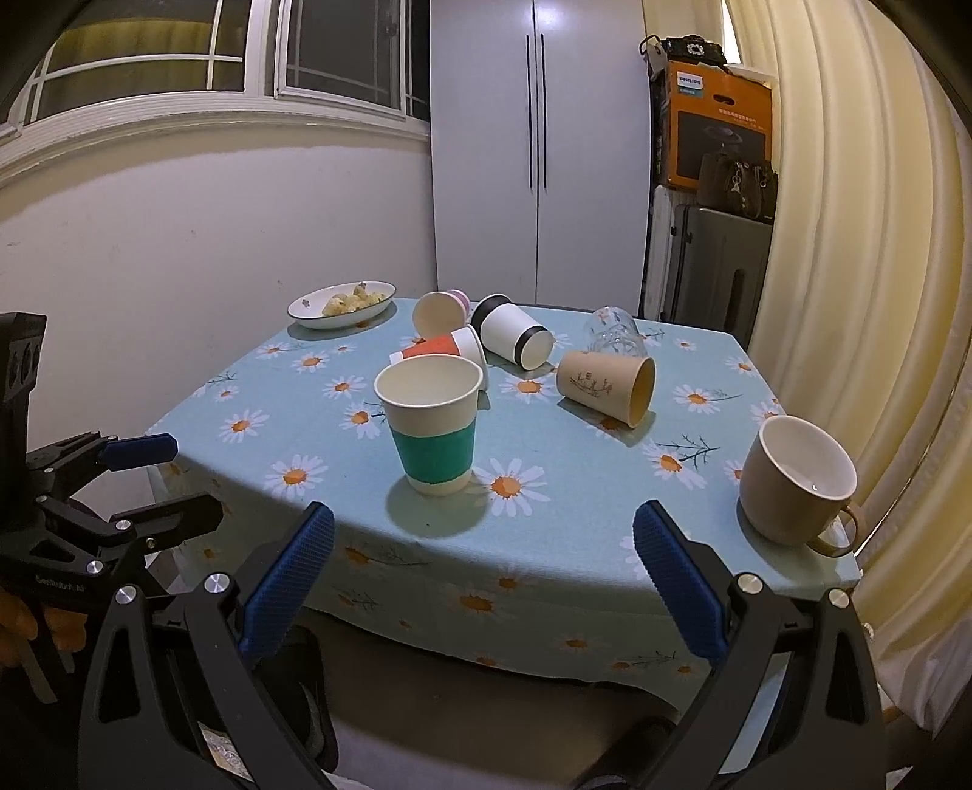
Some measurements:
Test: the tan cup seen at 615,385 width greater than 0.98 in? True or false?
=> True.
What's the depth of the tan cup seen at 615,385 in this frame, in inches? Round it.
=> ~13 in.
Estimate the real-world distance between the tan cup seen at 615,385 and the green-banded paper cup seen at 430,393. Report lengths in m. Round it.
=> ~0.17 m.
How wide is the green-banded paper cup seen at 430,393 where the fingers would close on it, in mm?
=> ~60 mm.
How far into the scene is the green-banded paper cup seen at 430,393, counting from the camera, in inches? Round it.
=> ~11 in.
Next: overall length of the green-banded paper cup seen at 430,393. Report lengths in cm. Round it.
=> ~10 cm.
